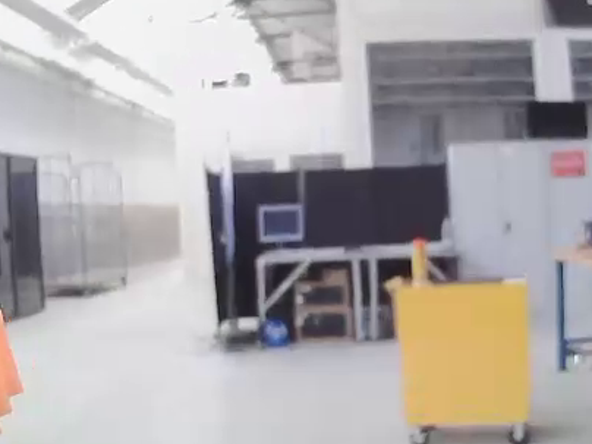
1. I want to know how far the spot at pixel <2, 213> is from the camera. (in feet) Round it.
Roughly 26 feet.
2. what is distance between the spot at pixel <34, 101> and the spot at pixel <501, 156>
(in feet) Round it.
Looks like 18 feet.
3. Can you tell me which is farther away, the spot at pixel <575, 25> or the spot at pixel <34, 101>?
The farther one is the spot at pixel <34, 101>.
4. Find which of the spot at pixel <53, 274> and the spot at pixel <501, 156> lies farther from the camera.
It would be the spot at pixel <53, 274>.
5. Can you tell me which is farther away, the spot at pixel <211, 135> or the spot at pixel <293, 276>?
I think the spot at pixel <211, 135>.
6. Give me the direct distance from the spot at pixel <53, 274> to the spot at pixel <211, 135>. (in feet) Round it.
My estimate is 8 feet.
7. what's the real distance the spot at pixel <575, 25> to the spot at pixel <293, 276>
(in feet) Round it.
I get 12 feet.
